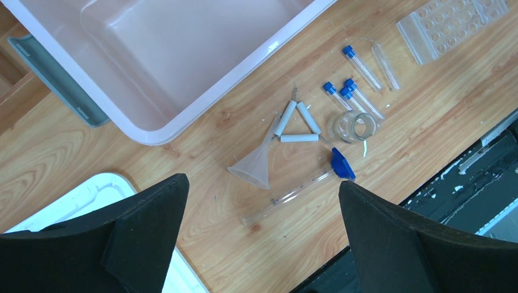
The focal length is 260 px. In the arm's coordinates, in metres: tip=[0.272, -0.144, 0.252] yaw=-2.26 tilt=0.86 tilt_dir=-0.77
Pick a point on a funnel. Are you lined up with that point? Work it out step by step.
Funnel: pixel (248, 169)
Spot straight below the gripper: (250, 160)
Offset right in the image ≈ -0.002 m
Offset up in the image ≈ -0.012 m
Image right, in the arm's axes = (cos(yaw), sin(yaw)) = (cos(-2.26), sin(-2.26)) = (-0.636, -0.772)
Image up, in the arm's axes = (-sin(yaw), cos(yaw)) = (0.772, -0.636)
Move = offset right × image right + offset up × image up = -0.002 × (-0.636, -0.772) + (-0.012) × (0.772, -0.636) = (-0.008, 0.009) m
New position = tip + move = (0.272, -0.144) + (-0.008, 0.009) = (0.264, -0.135) m
Length of the move = √((-0.008)² + 0.009²) = 0.012 m
Lined up (within 0.02 m)? 0.012 < 0.02, so yes
